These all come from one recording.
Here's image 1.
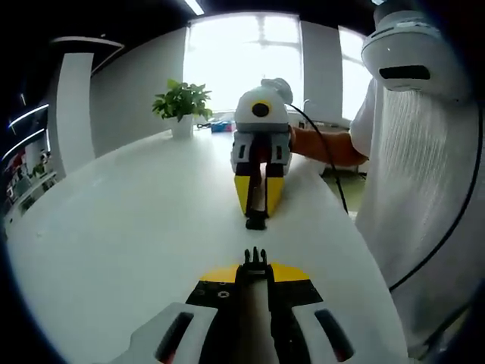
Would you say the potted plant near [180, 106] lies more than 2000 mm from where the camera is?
No

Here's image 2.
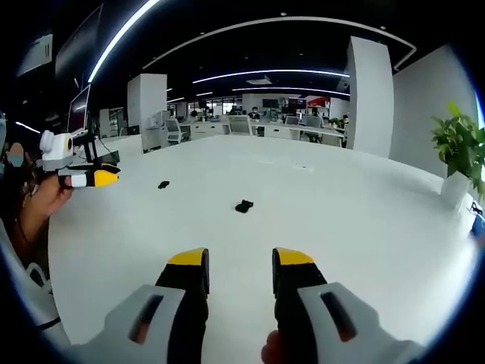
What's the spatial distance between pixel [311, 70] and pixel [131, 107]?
The distance is about 5533 mm.

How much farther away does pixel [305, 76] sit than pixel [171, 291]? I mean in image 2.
Pixel [305, 76] is farther by 3991 mm.

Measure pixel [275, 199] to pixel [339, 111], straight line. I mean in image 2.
~5975 mm

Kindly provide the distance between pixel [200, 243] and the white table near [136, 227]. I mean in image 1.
The distance is about 99 mm.

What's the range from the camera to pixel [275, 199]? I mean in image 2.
About 289 mm.

